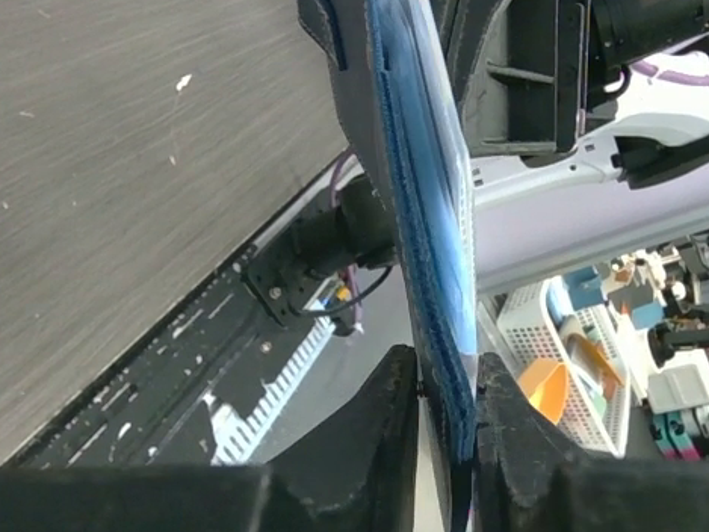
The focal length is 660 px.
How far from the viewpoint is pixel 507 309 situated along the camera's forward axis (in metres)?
1.03

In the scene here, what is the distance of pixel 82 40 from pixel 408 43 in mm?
532

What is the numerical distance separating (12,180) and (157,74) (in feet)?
0.62

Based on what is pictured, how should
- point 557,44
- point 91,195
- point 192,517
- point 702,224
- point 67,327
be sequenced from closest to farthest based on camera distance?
point 192,517 < point 557,44 < point 67,327 < point 91,195 < point 702,224

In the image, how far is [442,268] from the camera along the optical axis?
0.11 m

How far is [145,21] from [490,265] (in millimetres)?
579

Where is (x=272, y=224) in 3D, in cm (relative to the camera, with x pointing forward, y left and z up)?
(68.4, 8.0, 4.2)

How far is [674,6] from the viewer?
263 millimetres

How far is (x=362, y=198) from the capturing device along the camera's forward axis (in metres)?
0.63

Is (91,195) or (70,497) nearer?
(70,497)

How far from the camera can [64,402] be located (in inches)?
18.26

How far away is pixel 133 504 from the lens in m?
0.04

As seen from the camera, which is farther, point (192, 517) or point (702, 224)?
point (702, 224)

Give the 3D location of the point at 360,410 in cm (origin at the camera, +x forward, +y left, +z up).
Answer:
(9.9, -0.1, -2.2)

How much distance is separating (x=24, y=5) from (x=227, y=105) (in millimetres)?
198

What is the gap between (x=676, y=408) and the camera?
448.3 centimetres

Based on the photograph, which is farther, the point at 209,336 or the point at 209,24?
the point at 209,24

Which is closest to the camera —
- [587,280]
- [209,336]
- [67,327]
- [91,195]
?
[67,327]

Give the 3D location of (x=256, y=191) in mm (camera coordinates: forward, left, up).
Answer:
(680, 96, 75)

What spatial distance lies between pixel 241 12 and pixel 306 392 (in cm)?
42.4

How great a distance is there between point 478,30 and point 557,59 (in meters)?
0.05

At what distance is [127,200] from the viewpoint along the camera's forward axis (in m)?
0.55

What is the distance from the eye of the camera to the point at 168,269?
565 mm
